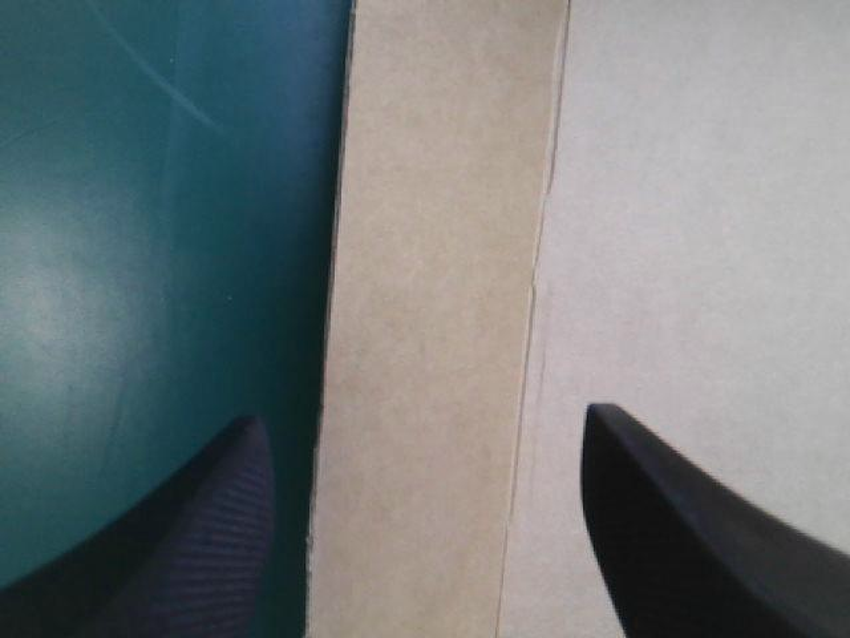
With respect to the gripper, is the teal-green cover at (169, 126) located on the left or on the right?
Left
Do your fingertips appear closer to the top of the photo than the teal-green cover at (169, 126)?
No
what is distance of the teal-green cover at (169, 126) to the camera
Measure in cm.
Approximately 22.8 cm
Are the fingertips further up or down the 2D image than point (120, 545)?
Up
